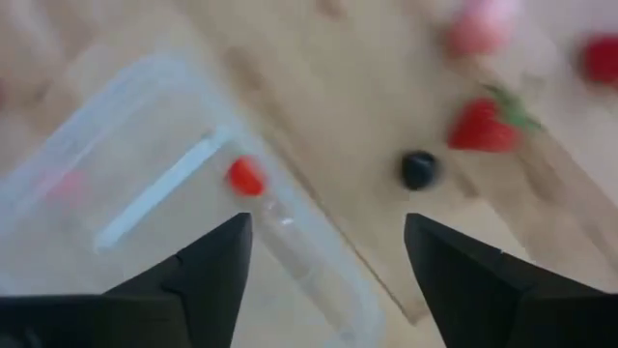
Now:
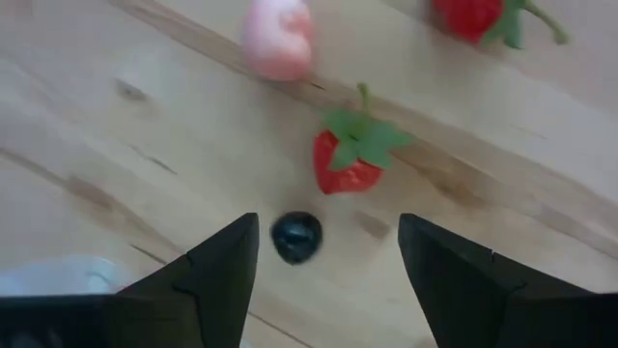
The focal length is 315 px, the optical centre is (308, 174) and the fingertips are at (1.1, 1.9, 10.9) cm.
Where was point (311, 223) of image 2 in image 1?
[434, 164]
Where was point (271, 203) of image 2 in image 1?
[401, 141]
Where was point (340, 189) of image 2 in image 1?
[473, 145]
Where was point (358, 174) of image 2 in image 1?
[505, 135]
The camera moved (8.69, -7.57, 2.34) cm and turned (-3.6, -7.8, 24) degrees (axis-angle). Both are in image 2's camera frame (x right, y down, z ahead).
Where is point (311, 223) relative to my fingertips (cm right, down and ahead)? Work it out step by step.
Same point in image 1: (434, 164)
Lens distortion: small
Corrected for the turn = (434, 164) rotated by (3.6, 7.8, -24) degrees = (466, 80)
Disparity in x = 466 − 311 = 155 px
Pixels from centre = 466 − 308 = 158 px
Depth = (focal length × move right − pixels from centre × move ahead) / disparity = (315 × 8.69 − 158 × 2.34) / 155 = (2737.35 − 369.72) / 155 = 2367.63 / 155 = 15.3 cm
Right of the camera = (x − centre x) × depth / focal length = (311 − 308) × 15.3 / 315 = 0.1 cm
Down from the camera = (y − centre y) × depth / focal length = (223 − 174) × 15.3 / 315 = 2.4 cm
Offset = (right, down, depth) − fingertips = (0.1, 2.4, 15.3) − (1.1, 1.9, 10.9) = (-1.0, 0.5, 4.4) cm
Between the fingers? no
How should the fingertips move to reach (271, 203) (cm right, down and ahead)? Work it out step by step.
Same point in image 1: (401, 141)
Lens distortion: small
Corrected for the turn = (401, 141) rotated by (3.6, 7.8, -24) degrees = (423, 73)
Disparity in x = 423 − 271 = 152 px
Pixels from centre = 423 − 308 = 115 px
Depth = (focal length × move right − pixels from centre × move ahead) / disparity = (315 × 8.69 − 115 × 2.34) / 152 = (2737.35 − 269.1) / 152 = 2468.25 / 152 = 16.2 cm
Right of the camera = (x − centre x) × depth / focal length = (271 − 308) × 16.2 / 315 = -1.9 cm
Down from the camera = (y − centre y) × depth / focal length = (203 − 174) × 16.2 / 315 = 1.5 cm
Offset = (right, down, depth) − fingertips = (-1.9, 1.5, 16.2) − (1.1, 1.9, 10.9) = (-3.0, -0.4, 5.3) cm
Between the fingers? no
